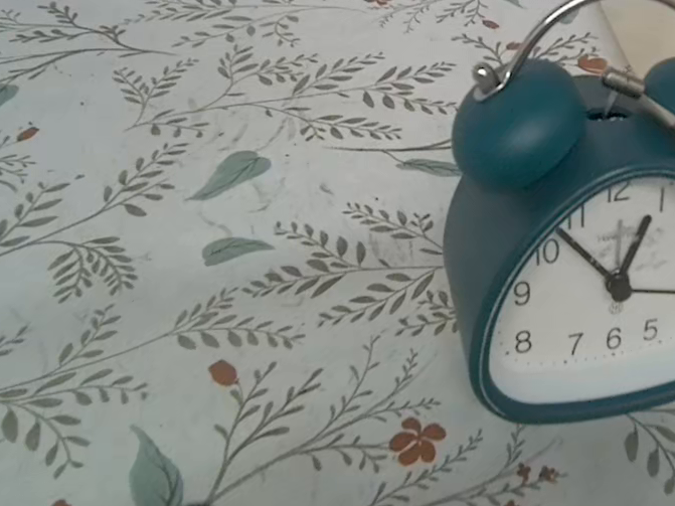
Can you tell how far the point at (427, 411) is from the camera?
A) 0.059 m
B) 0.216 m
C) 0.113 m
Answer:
B) 0.216 m
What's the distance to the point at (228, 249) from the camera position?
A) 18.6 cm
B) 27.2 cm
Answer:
B) 27.2 cm
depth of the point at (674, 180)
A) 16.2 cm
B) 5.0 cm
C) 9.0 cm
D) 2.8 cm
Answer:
A) 16.2 cm
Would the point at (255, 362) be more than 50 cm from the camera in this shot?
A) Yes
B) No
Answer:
B) No
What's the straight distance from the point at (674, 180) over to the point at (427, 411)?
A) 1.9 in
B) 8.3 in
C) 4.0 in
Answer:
C) 4.0 in
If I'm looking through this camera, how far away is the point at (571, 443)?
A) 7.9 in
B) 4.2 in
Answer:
A) 7.9 in
